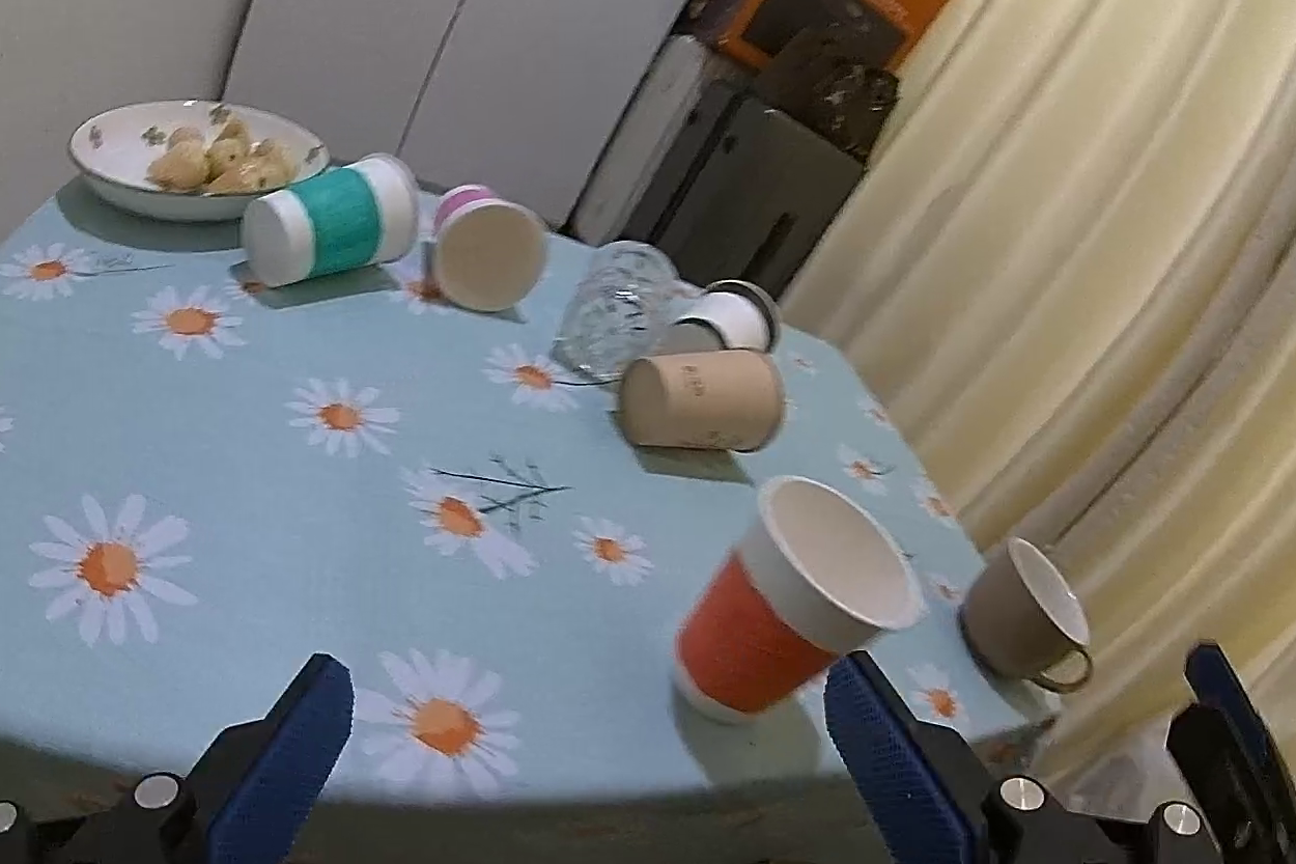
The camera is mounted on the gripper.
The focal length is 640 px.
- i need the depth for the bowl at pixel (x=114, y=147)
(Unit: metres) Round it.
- 0.32 metres.
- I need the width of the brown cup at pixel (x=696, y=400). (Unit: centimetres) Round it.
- 6 centimetres.
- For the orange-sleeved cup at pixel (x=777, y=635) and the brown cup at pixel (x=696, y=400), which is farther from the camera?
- The brown cup.
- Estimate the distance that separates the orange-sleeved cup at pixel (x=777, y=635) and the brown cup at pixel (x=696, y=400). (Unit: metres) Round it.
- 0.17 metres.
